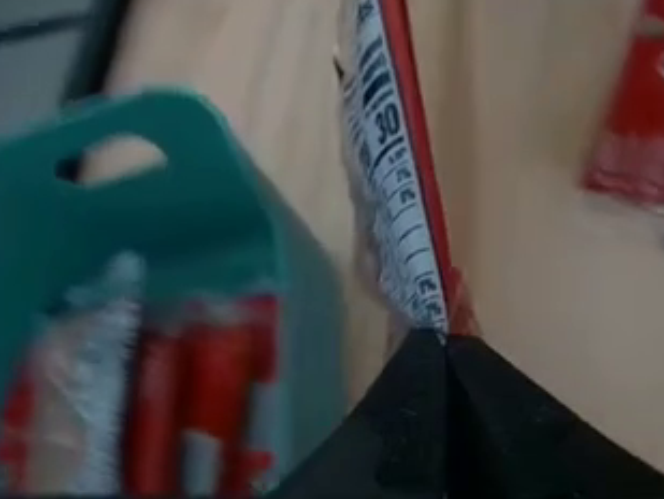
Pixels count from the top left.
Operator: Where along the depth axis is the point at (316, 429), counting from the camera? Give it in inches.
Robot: 10.4 in
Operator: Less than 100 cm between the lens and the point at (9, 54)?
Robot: no
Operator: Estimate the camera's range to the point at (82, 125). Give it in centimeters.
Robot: 30.0 cm
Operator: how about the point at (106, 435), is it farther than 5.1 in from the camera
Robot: yes
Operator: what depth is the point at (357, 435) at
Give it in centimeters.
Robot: 7.0 cm
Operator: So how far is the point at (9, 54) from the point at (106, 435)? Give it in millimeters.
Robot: 2124 mm
